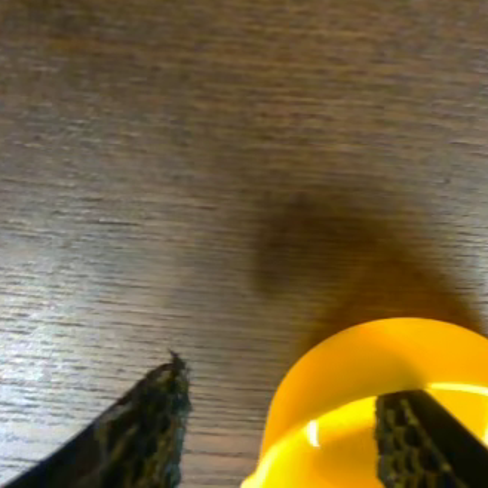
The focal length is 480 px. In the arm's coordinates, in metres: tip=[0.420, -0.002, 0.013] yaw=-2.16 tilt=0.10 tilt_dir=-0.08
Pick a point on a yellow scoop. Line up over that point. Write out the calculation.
Yellow scoop: pixel (393, 355)
Going straight down, the gripper lands at: (290, 331)
Gap right in the image: about 0.021 m
Gap up in the image: about 0.006 m (measured in the arm's xy plane; from this camera angle, the point appears below the landing spot)
Image right, in the arm's axes = (cos(yaw), sin(yaw)) = (cos(-2.16), sin(-2.16)) = (-0.556, -0.831)
Image up, in the arm's axes = (-sin(yaw), cos(yaw)) = (0.831, -0.556)
Move = gap right * image right + gap up * image up = 0.021 * (-0.556, -0.831) + 0.006 * (0.831, -0.556) = (-0.007, -0.021) m
Goal = tip + move = (0.420, -0.002) + (-0.007, -0.021) = (0.413, -0.023) m
Distance to move = sqrt((-0.007)^2 + (-0.021)^2) = 0.022 m
Already lined up (within 0.02 m)? 0.022 >= 0.02, so no
